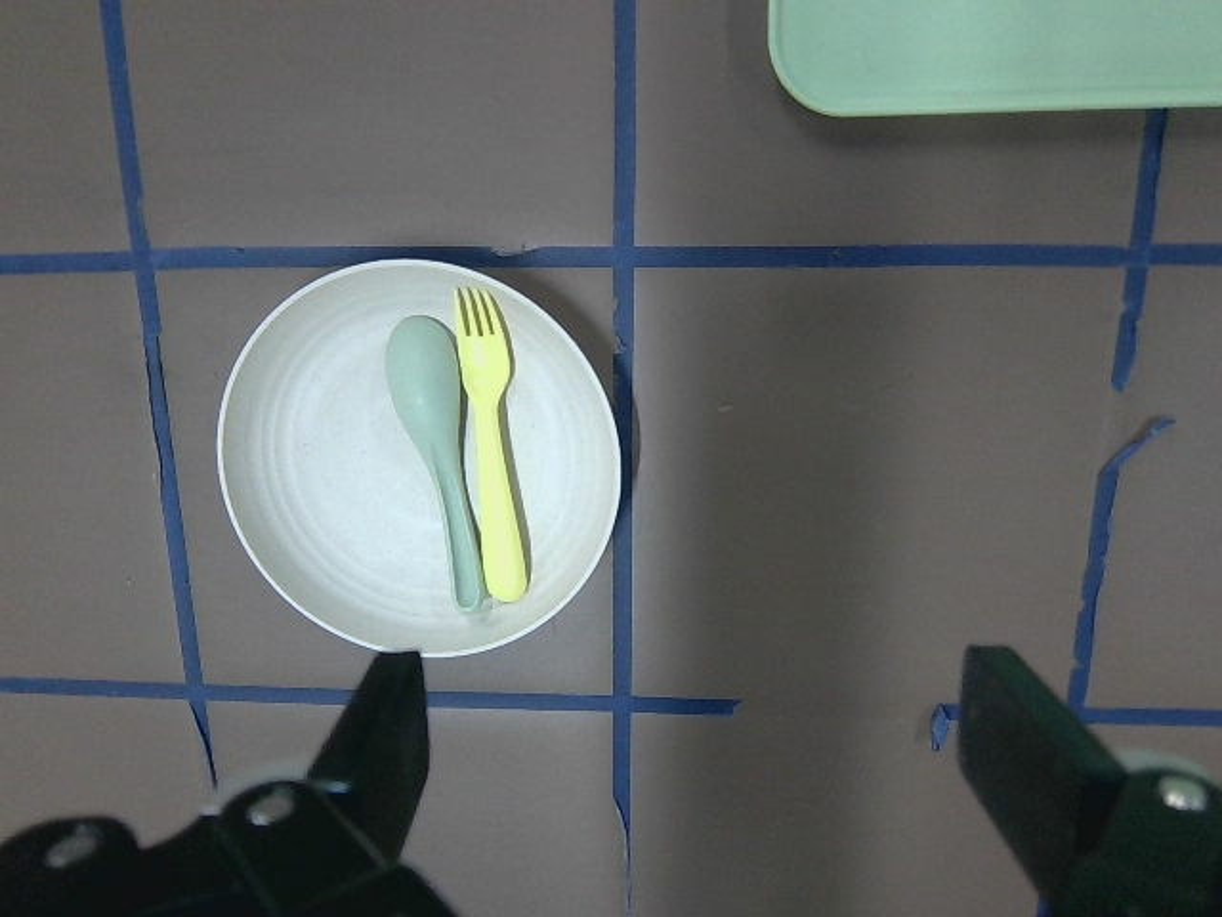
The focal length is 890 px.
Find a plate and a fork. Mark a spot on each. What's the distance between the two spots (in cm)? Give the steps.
Plate: pixel (329, 491), depth ≈ 46.1 cm
Fork: pixel (478, 316), depth ≈ 42.3 cm
Gap across the image ≈ 11.9 cm
Depth gap = 46.1 - 42.3 = 3.8 cm
Distance = √(gap across the image² + depth gap²) = √(11.9² + 3.8²) = 12.5 cm
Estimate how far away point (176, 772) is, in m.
0.511
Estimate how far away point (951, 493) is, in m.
0.443
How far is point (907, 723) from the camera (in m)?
0.476
